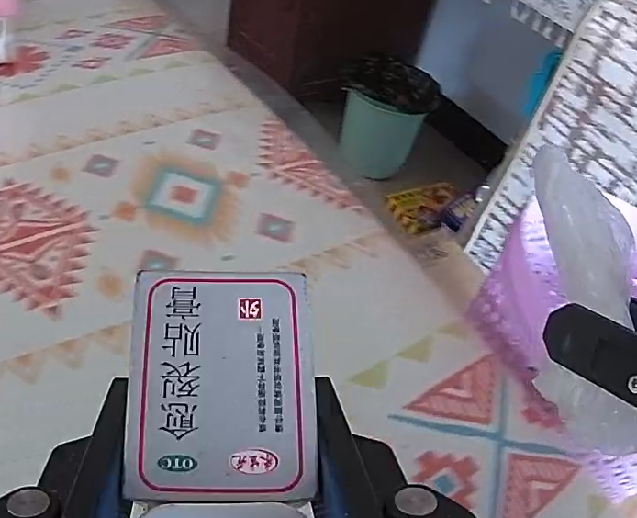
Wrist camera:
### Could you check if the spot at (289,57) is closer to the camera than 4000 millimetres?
Yep

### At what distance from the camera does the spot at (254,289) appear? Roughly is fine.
4 inches, roughly.

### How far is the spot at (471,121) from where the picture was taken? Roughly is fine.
Approximately 70 inches.

